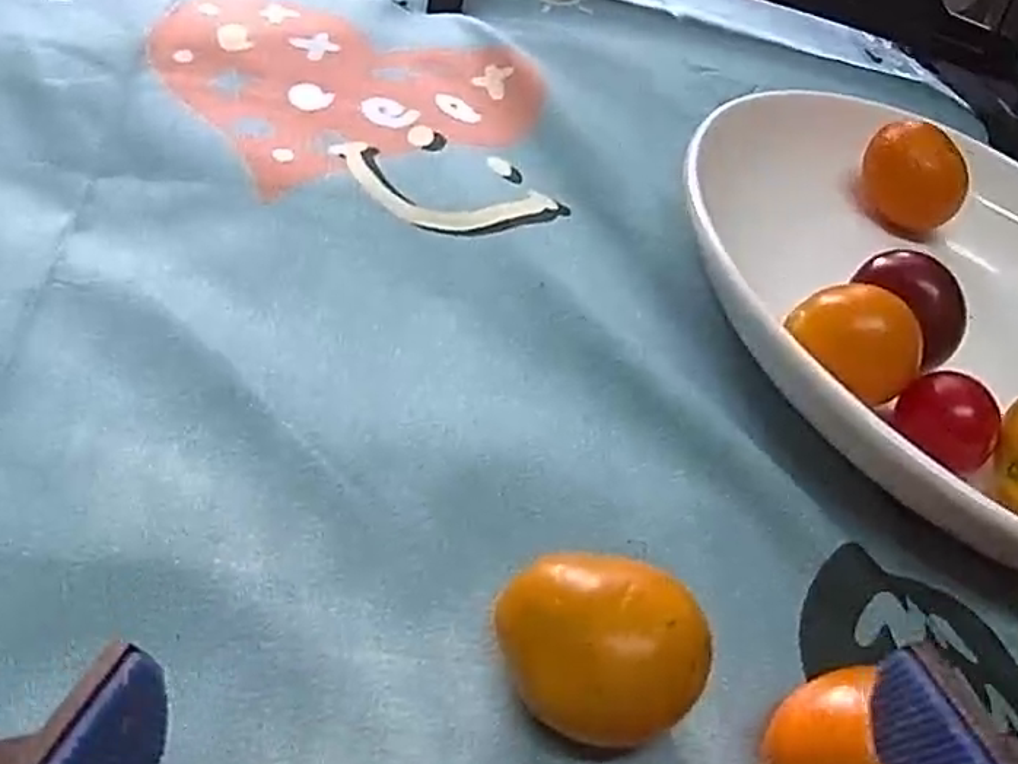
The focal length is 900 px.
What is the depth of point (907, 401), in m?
0.230
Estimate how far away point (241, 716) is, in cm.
15.6
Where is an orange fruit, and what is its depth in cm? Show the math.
Location: (604, 651)
Endpoints: (500, 651), (713, 651)
Apparent size = 713 - 500 = 213 px
True size ~ 4.0 cm
Distance = focal length * true size / apparent size = 900 * 4.0 / 213 = 16.9 cm
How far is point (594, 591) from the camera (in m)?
0.159
